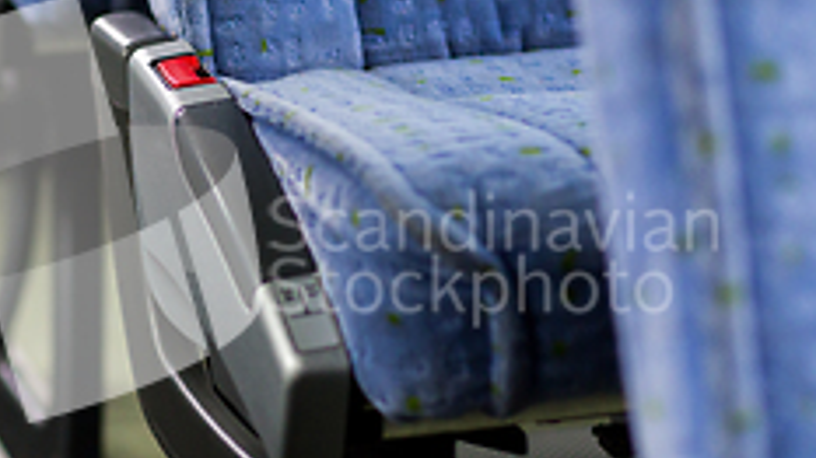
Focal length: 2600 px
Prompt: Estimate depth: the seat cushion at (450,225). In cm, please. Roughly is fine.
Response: ~193 centimetres

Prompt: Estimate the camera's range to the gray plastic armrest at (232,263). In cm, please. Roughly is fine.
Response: ~205 centimetres

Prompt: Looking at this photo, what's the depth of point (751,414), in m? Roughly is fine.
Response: ~1.60 metres

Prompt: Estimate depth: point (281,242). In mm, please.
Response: ~2024 millimetres

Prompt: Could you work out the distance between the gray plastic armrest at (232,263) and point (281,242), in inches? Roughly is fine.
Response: ~2 inches

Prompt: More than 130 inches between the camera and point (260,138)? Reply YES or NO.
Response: NO

